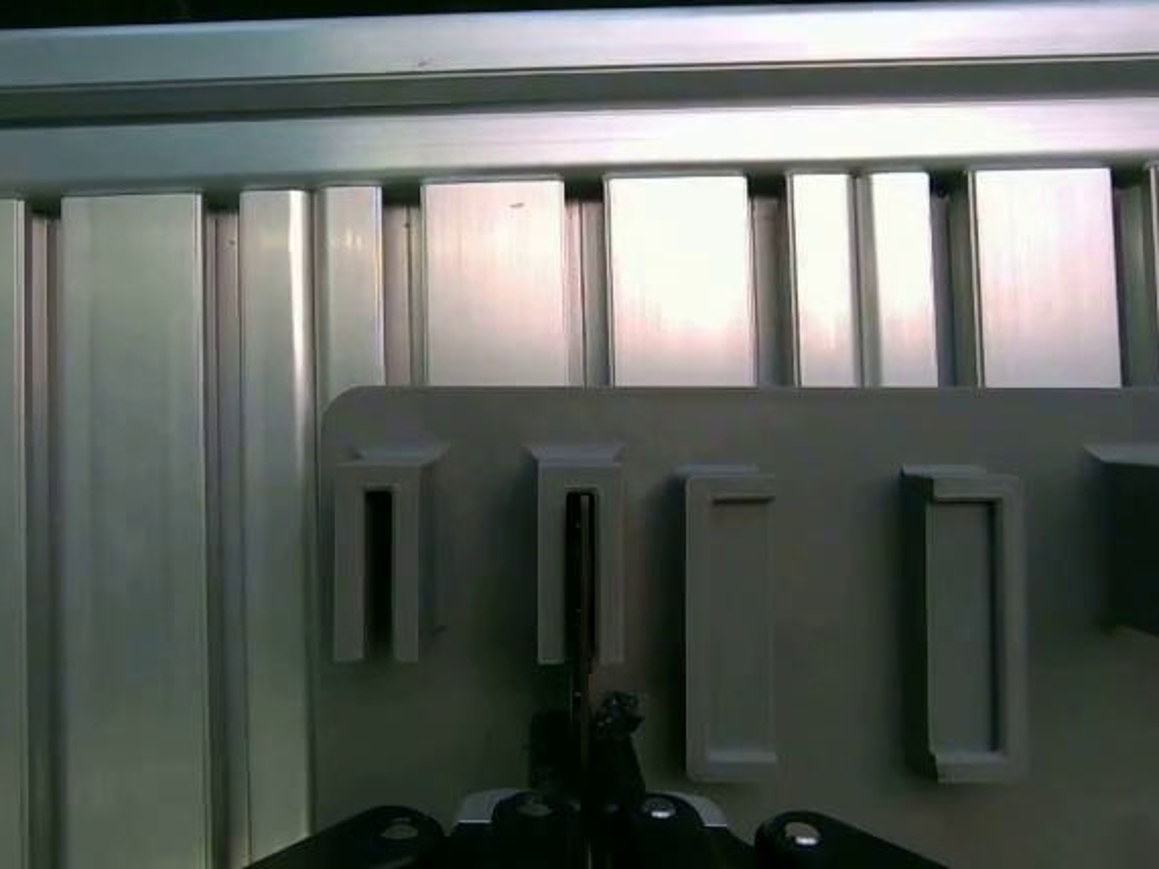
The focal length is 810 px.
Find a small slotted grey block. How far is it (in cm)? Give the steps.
Position in the image: (965, 583)
Edge pixels: (964, 467), (967, 782)
Span in pixels = sqrt((967 - 964)**2 + (782 - 467)**2) = 315 px
True span ~ 6.0 cm
Distance from the camera = focal length * true span / span in pixels = 810 * 6.0 / 315 = 15.4 cm
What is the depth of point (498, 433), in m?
0.17
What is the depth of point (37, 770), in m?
0.17
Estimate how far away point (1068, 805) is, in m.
0.16
